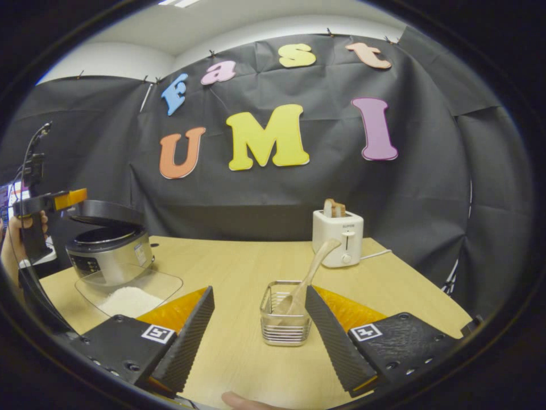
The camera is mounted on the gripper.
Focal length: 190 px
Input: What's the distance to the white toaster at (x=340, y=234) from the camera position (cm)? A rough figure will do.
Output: 49 cm.
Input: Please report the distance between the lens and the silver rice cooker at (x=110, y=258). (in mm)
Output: 279 mm.
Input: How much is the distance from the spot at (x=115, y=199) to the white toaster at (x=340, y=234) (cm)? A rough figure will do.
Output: 128 cm.
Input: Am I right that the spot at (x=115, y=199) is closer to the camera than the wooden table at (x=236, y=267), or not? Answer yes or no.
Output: No.
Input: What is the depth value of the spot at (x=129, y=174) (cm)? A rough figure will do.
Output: 98 cm.
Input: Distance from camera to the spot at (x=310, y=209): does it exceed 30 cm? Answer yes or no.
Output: Yes.
